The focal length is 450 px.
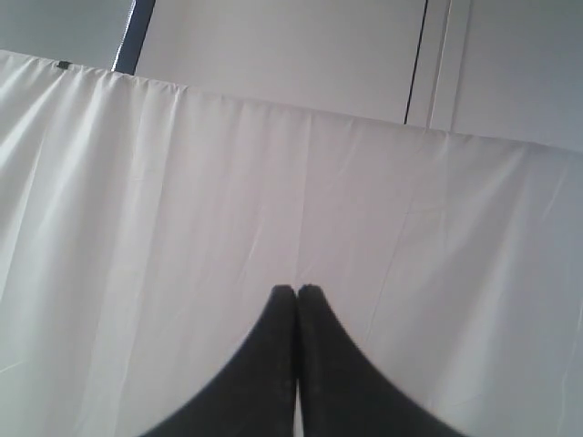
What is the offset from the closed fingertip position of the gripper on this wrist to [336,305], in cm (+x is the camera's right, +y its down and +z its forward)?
(8.0, 15.8, 67.4)

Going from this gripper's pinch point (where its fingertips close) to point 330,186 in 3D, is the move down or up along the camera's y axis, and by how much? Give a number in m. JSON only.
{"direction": "up", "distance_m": 0.055}

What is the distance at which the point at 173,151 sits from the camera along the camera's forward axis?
0.84m

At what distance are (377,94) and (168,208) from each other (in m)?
0.75

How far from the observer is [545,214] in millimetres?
846

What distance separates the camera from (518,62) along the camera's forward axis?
137.0cm

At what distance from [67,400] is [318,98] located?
93.2cm

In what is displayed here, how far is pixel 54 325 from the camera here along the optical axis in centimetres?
75.2

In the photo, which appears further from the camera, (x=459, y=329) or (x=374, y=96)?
(x=374, y=96)

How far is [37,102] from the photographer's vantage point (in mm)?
842

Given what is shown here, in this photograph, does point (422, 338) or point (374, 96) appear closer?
point (422, 338)

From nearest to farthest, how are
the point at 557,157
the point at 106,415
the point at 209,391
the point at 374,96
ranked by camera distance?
the point at 209,391
the point at 106,415
the point at 557,157
the point at 374,96

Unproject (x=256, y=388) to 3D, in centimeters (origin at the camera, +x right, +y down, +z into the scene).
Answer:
(-0.5, 3.0, 7.1)

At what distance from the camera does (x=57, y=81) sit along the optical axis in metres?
0.85

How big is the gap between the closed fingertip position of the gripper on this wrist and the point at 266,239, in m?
0.70

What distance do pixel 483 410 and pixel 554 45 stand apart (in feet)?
3.79

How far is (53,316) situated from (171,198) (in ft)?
0.90

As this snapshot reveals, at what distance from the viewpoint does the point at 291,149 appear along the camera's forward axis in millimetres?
857

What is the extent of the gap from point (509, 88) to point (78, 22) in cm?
130.4

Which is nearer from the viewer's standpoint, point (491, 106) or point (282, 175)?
point (282, 175)

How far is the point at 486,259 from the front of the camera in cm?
82.4

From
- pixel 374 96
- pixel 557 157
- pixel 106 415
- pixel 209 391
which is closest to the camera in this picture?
pixel 209 391

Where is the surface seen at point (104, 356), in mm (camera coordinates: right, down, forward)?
(-311, 264, 756)

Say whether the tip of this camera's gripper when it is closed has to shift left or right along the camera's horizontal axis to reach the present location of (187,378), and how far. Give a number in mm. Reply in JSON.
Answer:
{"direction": "left", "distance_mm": 175}

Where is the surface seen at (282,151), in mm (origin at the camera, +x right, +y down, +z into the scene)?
(-15, -89, 855)

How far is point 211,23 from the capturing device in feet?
4.31

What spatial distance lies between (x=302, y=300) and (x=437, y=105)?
51.65 inches
